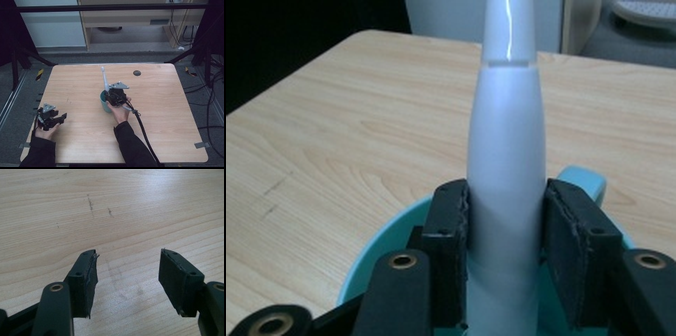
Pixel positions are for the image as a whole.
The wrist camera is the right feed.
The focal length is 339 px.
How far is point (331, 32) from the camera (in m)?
1.277
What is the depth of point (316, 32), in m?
1.232
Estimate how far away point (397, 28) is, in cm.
133.3
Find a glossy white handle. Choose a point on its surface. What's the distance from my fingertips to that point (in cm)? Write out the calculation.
Where the fingertips would meet: pixel (505, 205), depth ≈ 11.2 cm
Glossy white handle: pixel (505, 179), depth ≈ 8.9 cm
Forward = object depth - fingertip depth = 8.9 - 11.2 = -2.3 cm
Right of the fingertips ≈ -0.2 cm
Down from the fingertips ≈ -0.8 cm
Straight-line distance = √(forward² + right² + down²) = √((-2.3)² + (-0.2)² + (-0.8)²) = 2.4 cm
